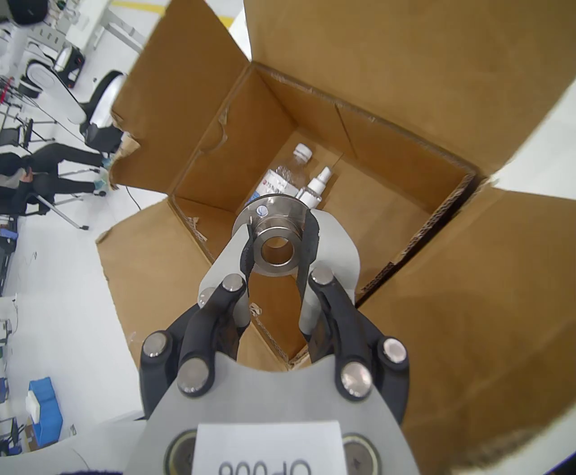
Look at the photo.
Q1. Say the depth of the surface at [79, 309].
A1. Around 2.2m.

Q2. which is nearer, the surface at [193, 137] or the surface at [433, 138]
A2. It's the surface at [433, 138].

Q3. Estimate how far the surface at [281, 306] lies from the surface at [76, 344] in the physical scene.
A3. Straight line: 3.0m.

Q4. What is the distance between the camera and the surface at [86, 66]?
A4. Around 2.9m.

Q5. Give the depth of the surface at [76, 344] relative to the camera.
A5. 2.2m, roughly.

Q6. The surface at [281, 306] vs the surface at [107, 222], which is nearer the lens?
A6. It looks like the surface at [281, 306] is nearer.

